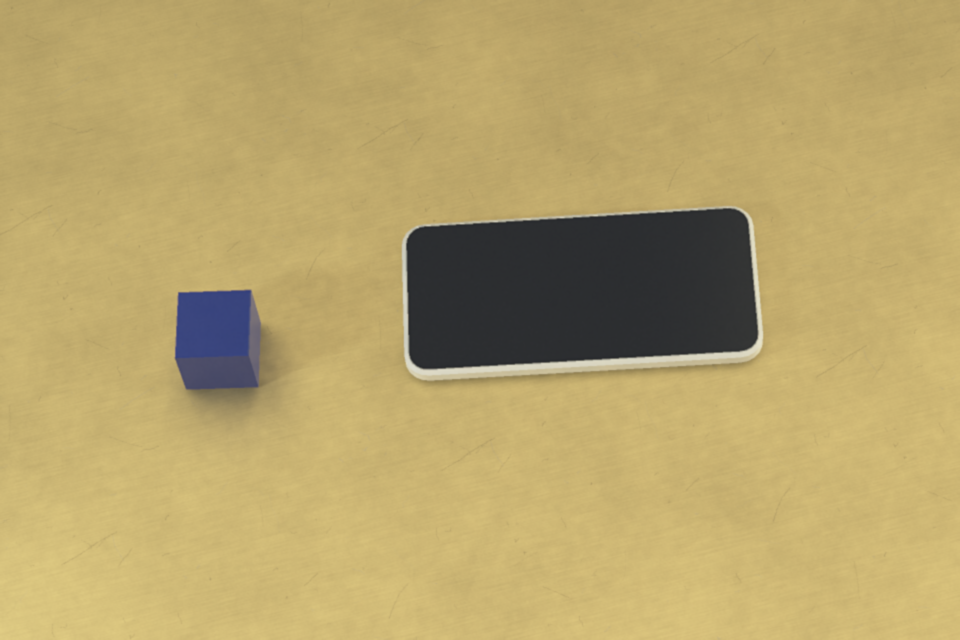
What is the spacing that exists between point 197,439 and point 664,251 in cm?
22.0

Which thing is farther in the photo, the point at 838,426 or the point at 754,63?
the point at 754,63

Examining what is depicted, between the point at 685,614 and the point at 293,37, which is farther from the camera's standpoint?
the point at 293,37

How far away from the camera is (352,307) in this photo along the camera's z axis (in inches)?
48.46

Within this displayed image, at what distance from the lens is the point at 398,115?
50.19 inches

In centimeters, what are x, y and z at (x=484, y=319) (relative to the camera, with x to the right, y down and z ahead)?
(0.2, 0.0, 121.5)

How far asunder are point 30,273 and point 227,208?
0.09 metres

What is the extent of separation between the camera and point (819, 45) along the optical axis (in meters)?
1.28

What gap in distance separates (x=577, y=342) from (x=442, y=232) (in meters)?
0.08

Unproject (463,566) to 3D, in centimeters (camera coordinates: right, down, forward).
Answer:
(-0.7, 10.3, 117.1)

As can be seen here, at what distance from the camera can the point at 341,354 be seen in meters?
1.22

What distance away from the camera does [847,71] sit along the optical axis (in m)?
1.27

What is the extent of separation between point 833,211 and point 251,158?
264mm

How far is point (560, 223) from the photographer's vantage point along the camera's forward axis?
4.049ft

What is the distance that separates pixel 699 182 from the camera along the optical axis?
124.9 centimetres

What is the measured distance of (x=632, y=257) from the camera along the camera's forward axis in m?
1.22

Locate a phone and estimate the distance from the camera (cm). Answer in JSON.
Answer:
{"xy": [581, 293], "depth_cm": 121.8}
